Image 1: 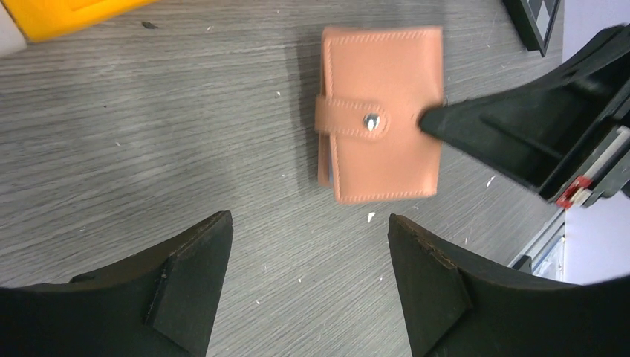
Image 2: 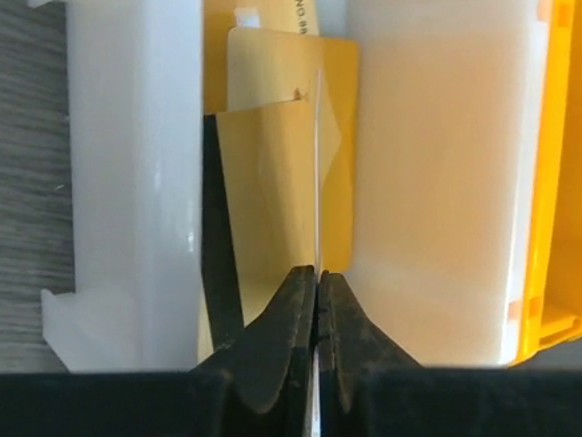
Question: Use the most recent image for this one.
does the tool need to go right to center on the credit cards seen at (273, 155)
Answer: No.

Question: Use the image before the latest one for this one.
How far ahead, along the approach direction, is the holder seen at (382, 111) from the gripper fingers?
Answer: 3.0 inches.

